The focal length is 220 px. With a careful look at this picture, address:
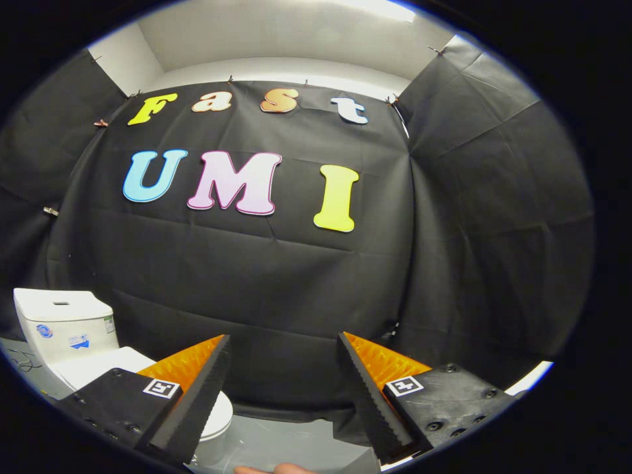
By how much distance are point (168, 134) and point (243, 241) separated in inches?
33.64

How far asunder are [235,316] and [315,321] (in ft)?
0.990

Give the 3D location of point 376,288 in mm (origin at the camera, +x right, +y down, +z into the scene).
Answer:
(249, 235, 832)

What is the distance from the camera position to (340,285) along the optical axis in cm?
80.8

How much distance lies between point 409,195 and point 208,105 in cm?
126.0

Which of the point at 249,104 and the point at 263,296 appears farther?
the point at 249,104

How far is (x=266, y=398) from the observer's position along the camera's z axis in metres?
0.646

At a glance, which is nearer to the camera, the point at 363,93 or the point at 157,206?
the point at 157,206

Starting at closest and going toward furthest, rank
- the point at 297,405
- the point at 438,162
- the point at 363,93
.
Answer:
1. the point at 297,405
2. the point at 438,162
3. the point at 363,93

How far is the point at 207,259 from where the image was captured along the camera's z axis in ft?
2.435

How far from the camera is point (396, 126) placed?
3.599 feet

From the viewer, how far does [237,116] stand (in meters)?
0.935

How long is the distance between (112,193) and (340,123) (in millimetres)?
1287

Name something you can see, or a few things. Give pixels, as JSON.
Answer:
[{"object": "bowl", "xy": [218, 415]}]

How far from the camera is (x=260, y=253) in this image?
783mm

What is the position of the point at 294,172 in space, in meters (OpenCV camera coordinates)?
(-0.085, -0.316, 0.886)

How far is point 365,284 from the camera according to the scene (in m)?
0.827

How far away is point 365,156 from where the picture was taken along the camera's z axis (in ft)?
3.212
